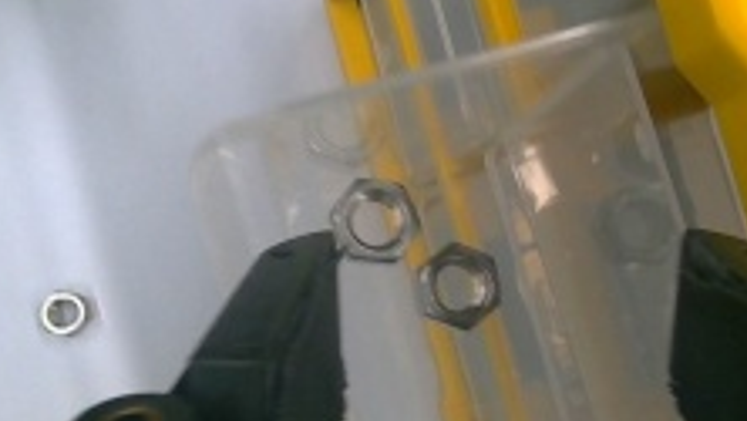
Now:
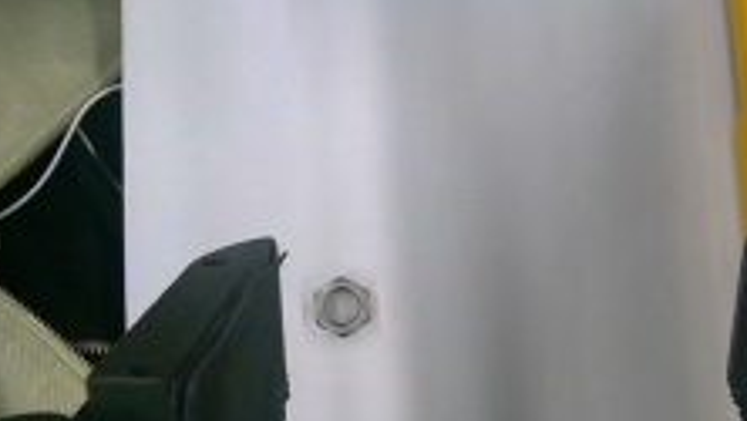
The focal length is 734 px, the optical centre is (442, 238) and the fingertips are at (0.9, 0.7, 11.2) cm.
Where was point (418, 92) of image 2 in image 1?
[100, 137]
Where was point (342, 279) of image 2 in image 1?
[60, 292]
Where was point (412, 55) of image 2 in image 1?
[89, 109]
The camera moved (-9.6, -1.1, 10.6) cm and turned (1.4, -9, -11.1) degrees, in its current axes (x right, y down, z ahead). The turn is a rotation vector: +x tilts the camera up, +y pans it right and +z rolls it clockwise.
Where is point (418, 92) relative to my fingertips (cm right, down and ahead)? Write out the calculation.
Match in image 1: (100, 137)
Lens distortion: small
With the camera's turn undone = (100, 137) rotated by (-1.4, 9, 11.1) degrees = (254, 111)
Disparity in x = 254 - 418 = -164 px
Pixels from centre = 254 - 442 = -188 px
Depth = (focal length * move right - pixels from centre * move ahead) / disparity = (734 * (-9.6) - (-188) * 10.6) / (-164) = (-7046.4 - (-1992.8)) / (-164) = -5053.6 / (-164) = 30.8 cm
Right of the camera = (x - centre x) * depth / focal length = (418 - 442) * 30.8 / 734 = -1.0 cm
Down from the camera = (y - centre y) * depth / focal length = (92 - 238) * 30.8 / 734 = -6.1 cm
From the fingertips = (right, down, depth) - fingertips = (-1.0, -6.1, 30.8) - (0.9, 0.7, 11.2) = (-1.9, -6.8, 19.6) cm
If I closed now, would that point be between the fingertips? no
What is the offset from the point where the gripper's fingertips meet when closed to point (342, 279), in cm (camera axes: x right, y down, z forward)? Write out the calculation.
Match in image 1: (60, 292)
Lens distortion: small
With the camera's turn undone = (60, 292) rotated by (-1.4, 9, 11.1) degrees = (191, 247)
Disparity in x = 191 - 342 = -151 px
Pixels from centre = 191 - 442 = -251 px
Depth = (focal length * move right - pixels from centre * move ahead) / disparity = (734 * (-9.6) - (-251) * 10.6) / (-151) = (-7046.4 - (-2660.6)) / (-151) = -4385.8 / (-151) = 29.0 cm
Right of the camera = (x - centre x) * depth / focal length = (342 - 442) * 29.0 / 734 = -4.0 cm
Down from the camera = (y - centre y) * depth / focal length = (279 - 238) * 29.0 / 734 = 1.6 cm
From the fingertips = (right, down, depth) - fingertips = (-4.0, 1.6, 29.0) - (0.9, 0.7, 11.2) = (-4.9, 0.9, 17.8) cm
If I closed now, would that point be between the fingertips? no
